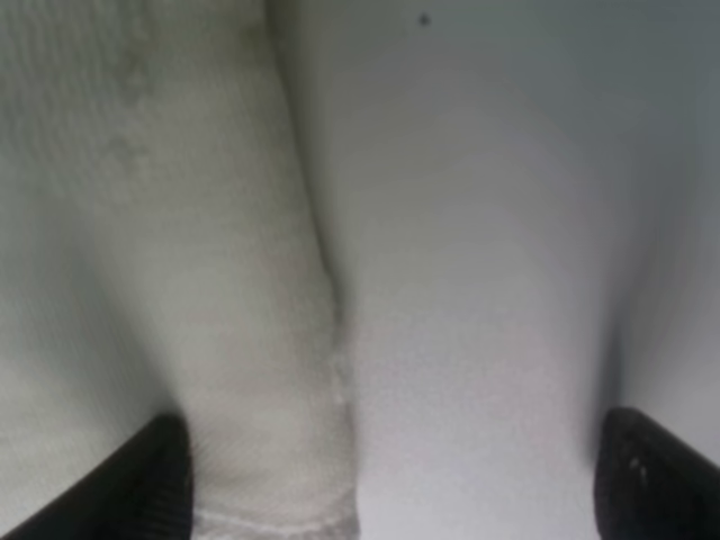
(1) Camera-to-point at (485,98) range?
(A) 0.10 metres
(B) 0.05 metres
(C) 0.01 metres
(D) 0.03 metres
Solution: A
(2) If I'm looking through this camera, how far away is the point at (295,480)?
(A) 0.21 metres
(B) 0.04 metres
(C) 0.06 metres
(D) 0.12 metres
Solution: D
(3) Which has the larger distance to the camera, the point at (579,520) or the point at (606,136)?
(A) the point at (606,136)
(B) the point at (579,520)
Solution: B
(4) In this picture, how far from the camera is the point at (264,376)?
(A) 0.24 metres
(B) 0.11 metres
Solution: B
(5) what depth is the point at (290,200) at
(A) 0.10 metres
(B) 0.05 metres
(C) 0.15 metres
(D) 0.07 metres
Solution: A
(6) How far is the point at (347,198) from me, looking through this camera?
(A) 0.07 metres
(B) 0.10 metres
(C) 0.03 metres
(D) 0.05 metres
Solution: B
